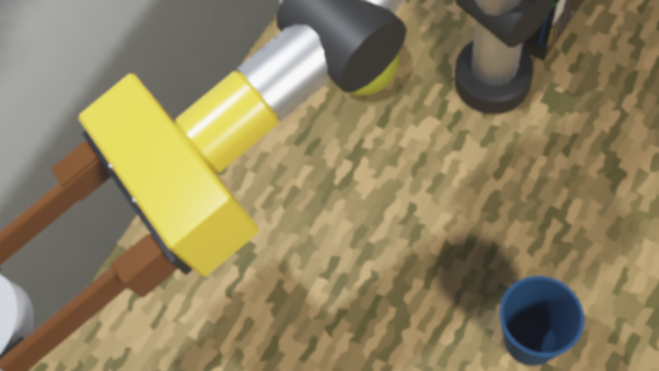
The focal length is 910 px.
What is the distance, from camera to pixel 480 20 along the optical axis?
31.89 inches

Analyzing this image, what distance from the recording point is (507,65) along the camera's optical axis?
34.63 inches

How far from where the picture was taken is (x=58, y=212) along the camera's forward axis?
0.61 metres

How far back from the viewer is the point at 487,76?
35.45 inches

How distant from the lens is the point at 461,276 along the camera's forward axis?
34.61 inches

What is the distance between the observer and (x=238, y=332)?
87.6cm

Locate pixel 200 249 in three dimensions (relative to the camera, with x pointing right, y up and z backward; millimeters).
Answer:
(-78, -39, -555)

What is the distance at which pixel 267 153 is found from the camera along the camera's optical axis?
0.95 meters

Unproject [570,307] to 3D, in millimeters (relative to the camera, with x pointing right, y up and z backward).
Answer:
(202, -102, -791)

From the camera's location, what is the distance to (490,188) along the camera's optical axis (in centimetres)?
91.1

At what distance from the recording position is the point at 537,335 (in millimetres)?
848
